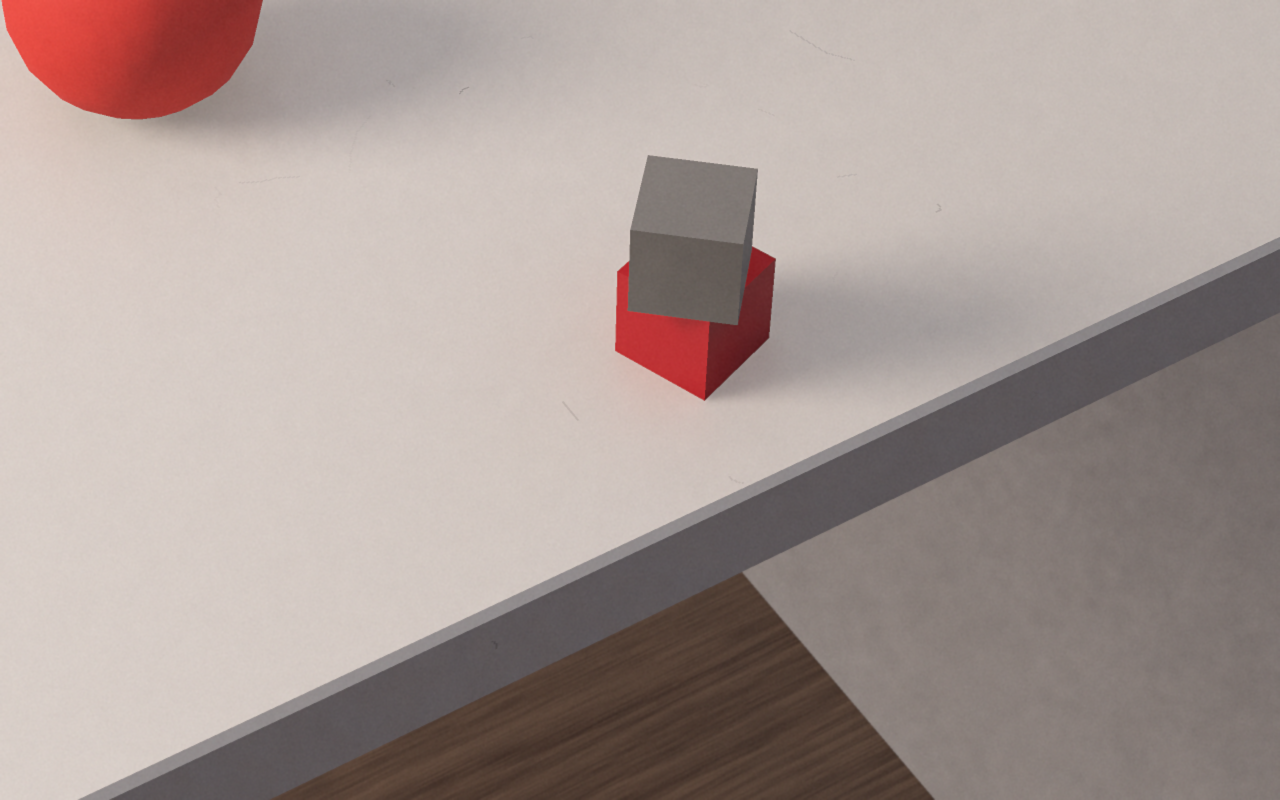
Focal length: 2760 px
The cube at (691, 239) appears at a camera distance of 613 millimeters.
The surface at (721, 152) has a depth from the camera of 711 millimeters.
Relative to the camera, the surface at (639, 303) sits at a depth of 630 millimeters.
Seen from the camera, the surface at (217, 605) lies at a depth of 604 millimeters.
